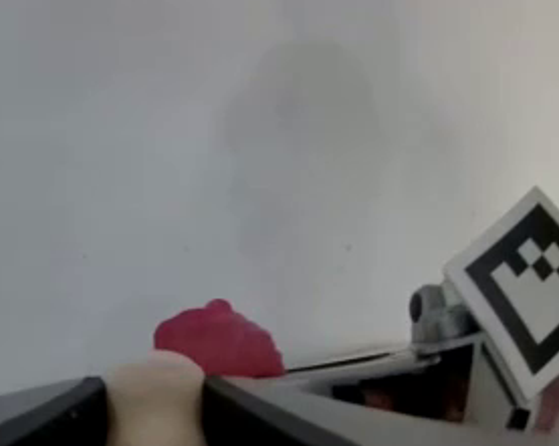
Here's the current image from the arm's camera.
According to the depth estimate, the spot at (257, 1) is 0.310 metres from the camera.
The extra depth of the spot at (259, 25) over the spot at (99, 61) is 0.064 metres.
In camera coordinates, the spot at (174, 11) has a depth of 0.275 metres.
